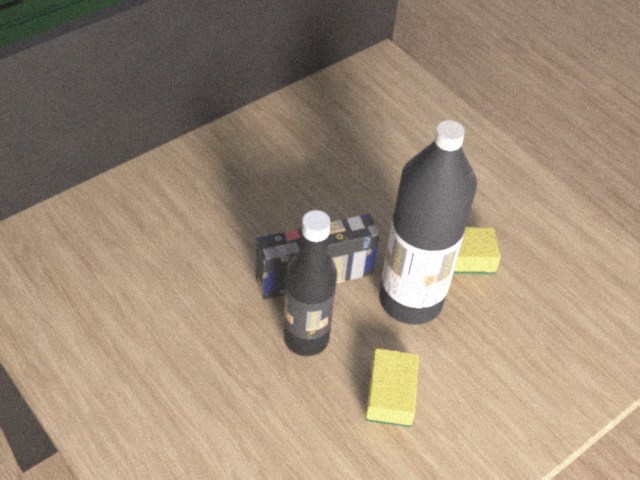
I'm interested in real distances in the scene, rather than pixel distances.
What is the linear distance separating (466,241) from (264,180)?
313mm

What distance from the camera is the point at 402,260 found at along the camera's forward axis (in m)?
1.10

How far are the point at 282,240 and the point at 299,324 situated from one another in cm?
11.9

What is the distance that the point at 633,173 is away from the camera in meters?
2.35

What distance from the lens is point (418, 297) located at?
3.752 ft

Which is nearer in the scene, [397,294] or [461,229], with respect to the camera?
[461,229]

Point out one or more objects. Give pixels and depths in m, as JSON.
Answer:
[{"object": "sponge", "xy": [392, 388], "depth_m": 1.090}, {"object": "box", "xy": [343, 247], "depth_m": 1.168}]

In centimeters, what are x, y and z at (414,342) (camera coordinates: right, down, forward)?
(12.3, 13.3, 117.4)

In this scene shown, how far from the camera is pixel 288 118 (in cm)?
142.5

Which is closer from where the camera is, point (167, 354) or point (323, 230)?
point (323, 230)

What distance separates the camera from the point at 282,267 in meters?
1.16

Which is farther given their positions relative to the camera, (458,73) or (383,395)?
(458,73)

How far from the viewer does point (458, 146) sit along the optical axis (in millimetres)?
982

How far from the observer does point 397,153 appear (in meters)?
1.39

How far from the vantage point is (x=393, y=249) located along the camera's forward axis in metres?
1.11

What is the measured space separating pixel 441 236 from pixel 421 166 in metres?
0.09

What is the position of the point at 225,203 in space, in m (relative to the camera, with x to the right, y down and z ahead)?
(-0.136, -0.053, 1.306)

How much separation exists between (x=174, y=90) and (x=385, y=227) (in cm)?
36.4
